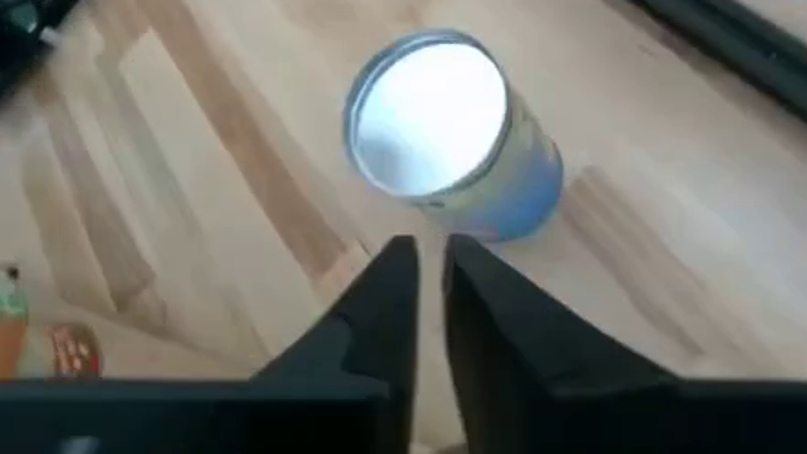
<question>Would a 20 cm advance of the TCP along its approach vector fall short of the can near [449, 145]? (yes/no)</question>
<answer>no</answer>
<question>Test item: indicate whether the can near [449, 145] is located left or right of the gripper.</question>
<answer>right</answer>
